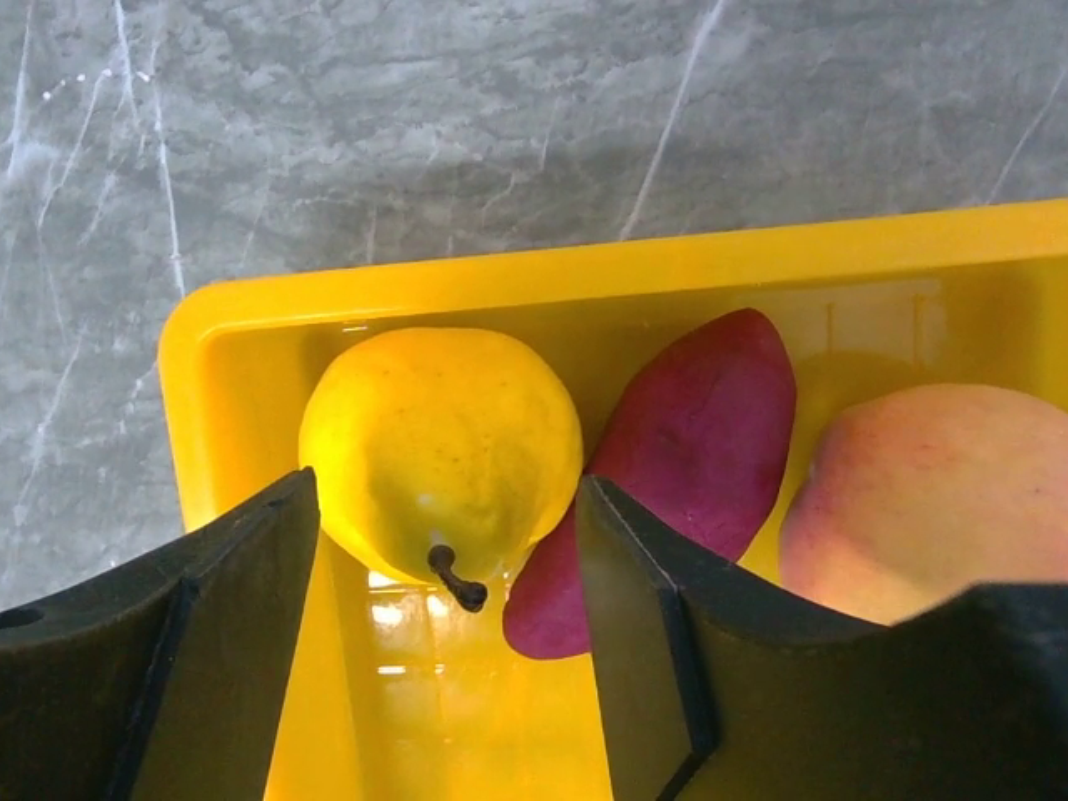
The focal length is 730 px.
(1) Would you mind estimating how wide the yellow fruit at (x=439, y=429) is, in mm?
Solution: ~68mm
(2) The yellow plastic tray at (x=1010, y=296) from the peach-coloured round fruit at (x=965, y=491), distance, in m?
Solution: ~0.086m
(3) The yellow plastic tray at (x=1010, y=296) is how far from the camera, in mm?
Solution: ~206mm
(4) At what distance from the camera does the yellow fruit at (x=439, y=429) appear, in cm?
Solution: ~15.7cm
